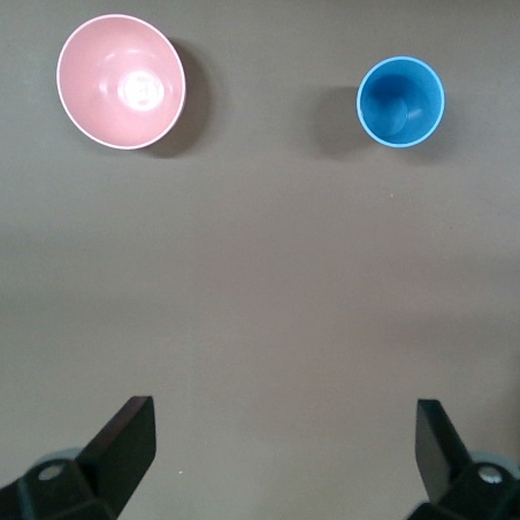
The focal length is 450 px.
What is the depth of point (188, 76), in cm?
51.4
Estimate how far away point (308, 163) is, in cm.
53.3
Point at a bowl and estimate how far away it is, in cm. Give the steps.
Location: (121, 78)
Opposite edges: (76, 125), (165, 37)
Size in pixels = sqrt((165 - 76)^2 + (125 - 37)^2) = 125 px
Physical size: about 13.5 cm
Depth = focal length * physical size / size in pixels = 450 * 13.5 / 125 = 48.6 cm
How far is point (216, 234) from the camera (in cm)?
54.9
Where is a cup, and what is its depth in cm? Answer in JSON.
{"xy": [402, 90], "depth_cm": 49.3}
